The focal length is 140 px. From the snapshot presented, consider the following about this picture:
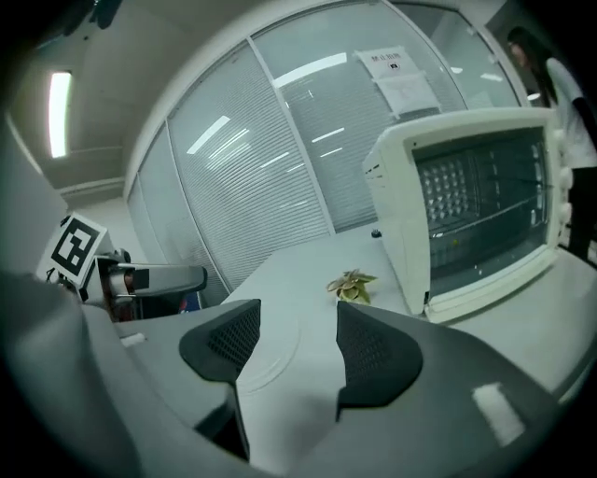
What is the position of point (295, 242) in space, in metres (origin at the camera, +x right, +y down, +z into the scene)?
(-0.025, 0.054, 0.872)

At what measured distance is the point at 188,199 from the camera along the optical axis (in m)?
1.03

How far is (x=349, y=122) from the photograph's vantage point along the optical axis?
586mm

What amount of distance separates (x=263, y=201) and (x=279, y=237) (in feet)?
0.82

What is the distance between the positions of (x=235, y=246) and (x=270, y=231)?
0.34 metres

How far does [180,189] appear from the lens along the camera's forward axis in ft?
3.35

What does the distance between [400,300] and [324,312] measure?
0.512 feet

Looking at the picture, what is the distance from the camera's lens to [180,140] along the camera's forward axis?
2.868 feet

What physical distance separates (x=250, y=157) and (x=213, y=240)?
0.74m

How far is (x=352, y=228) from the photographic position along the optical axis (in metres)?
0.75

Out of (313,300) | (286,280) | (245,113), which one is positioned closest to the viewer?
(313,300)

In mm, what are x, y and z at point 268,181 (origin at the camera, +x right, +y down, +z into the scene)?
(-184, -308, 798)

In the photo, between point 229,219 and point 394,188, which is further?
point 229,219

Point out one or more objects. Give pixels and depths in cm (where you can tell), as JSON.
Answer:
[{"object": "wire rack", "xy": [485, 222]}, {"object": "glass wall", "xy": [280, 159]}, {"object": "toaster oven", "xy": [396, 206], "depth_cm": 14.4}]

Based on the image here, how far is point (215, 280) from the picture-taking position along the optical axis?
1.26 metres

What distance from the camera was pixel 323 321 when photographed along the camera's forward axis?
0.833 ft

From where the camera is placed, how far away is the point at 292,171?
0.74m

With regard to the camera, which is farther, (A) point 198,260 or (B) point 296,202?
(A) point 198,260
